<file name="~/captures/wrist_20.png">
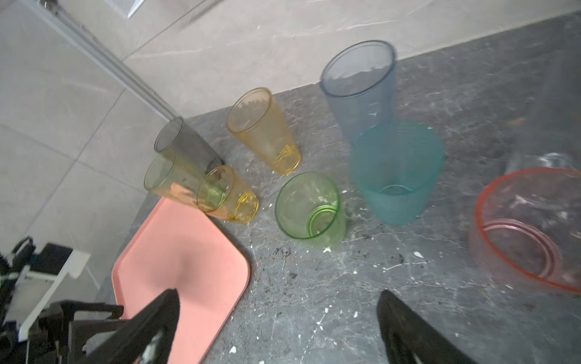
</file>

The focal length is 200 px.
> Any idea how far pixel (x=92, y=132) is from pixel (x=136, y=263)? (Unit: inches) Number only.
15
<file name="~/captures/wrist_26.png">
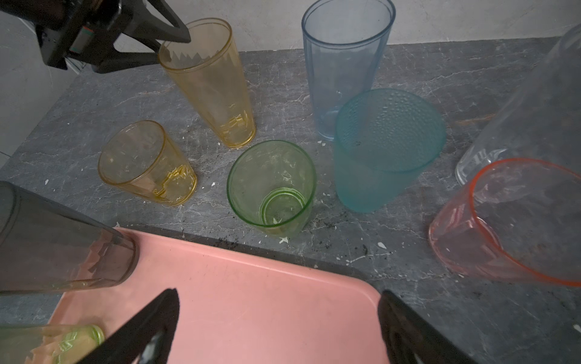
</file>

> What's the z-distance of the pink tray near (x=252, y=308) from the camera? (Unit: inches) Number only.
9
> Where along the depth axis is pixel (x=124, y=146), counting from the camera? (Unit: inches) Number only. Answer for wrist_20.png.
26
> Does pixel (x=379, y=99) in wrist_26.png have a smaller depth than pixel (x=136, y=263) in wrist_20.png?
yes
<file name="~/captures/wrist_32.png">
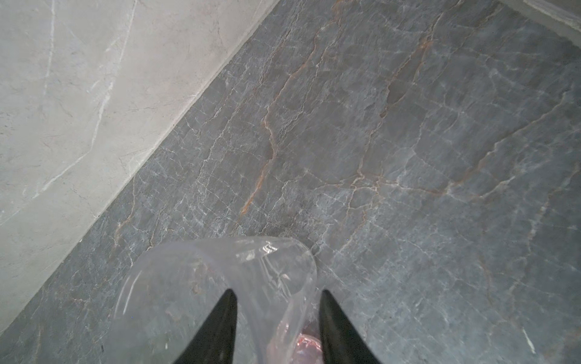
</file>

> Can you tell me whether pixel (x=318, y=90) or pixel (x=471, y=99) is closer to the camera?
pixel (x=471, y=99)
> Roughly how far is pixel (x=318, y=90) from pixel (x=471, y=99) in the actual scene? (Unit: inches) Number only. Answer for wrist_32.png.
5
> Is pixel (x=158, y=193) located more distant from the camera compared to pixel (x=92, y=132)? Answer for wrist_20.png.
no
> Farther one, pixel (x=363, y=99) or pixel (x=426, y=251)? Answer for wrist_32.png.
pixel (x=363, y=99)
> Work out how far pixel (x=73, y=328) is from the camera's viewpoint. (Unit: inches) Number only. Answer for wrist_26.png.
9
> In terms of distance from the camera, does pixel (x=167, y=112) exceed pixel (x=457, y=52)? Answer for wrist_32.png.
yes
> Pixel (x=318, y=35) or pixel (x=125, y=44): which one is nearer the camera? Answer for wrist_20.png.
pixel (x=318, y=35)
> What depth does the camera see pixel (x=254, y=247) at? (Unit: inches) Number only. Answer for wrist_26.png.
10
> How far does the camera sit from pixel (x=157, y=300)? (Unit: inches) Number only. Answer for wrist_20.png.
3
